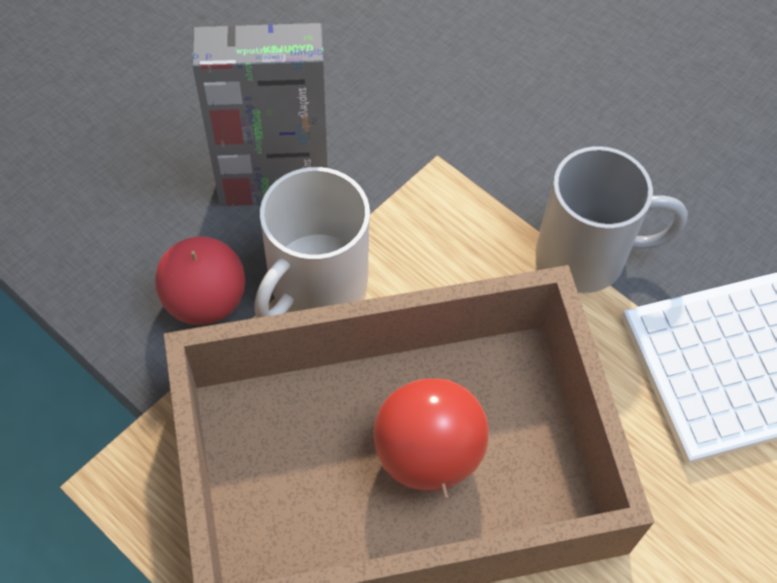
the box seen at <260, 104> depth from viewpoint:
32 inches
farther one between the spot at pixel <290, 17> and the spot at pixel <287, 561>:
The spot at pixel <290, 17>
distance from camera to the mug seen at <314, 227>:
35 inches
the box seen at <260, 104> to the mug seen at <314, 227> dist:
5 inches
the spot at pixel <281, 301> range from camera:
33 inches
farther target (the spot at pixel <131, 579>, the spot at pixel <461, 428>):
The spot at pixel <131, 579>
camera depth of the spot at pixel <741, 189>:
37 inches
